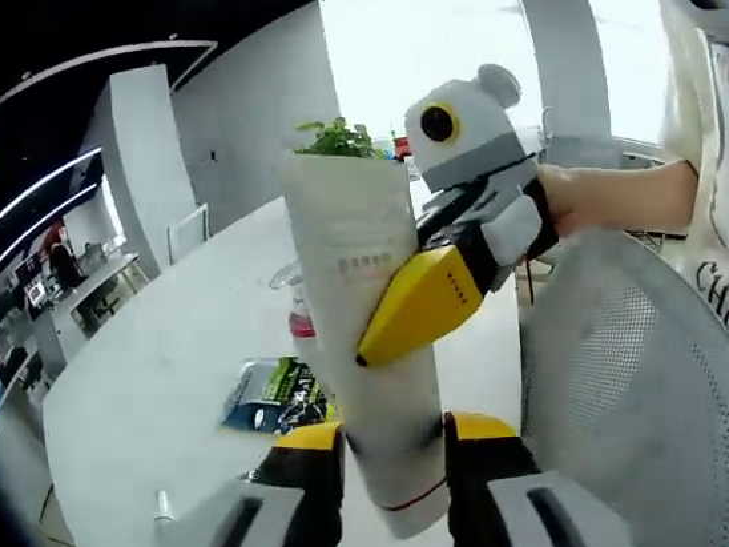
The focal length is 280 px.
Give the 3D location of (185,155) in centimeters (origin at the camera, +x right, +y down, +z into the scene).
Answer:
(-240.8, -157.4, 293.4)

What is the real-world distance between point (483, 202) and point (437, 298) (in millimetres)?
59

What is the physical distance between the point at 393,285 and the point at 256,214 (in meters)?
1.351

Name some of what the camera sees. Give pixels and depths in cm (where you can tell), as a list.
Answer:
- white table (150, 367)
- plant (338, 139): 96.2 cm
- tube (342, 288): 9.3 cm

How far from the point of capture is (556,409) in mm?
192

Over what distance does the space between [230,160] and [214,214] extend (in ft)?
2.642

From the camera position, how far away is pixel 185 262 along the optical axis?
94.2 centimetres

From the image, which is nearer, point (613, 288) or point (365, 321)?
point (365, 321)

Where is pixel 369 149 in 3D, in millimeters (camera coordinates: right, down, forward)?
(9, -460, 977)

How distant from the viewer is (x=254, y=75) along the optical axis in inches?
89.24

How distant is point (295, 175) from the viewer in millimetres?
87

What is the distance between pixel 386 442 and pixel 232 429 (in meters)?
0.279

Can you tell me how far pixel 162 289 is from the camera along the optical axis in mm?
764

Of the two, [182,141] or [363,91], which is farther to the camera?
[182,141]

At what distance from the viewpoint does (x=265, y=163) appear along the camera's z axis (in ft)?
9.044

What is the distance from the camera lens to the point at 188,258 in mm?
979

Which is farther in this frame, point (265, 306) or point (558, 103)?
point (558, 103)

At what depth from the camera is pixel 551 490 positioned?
0.040 meters
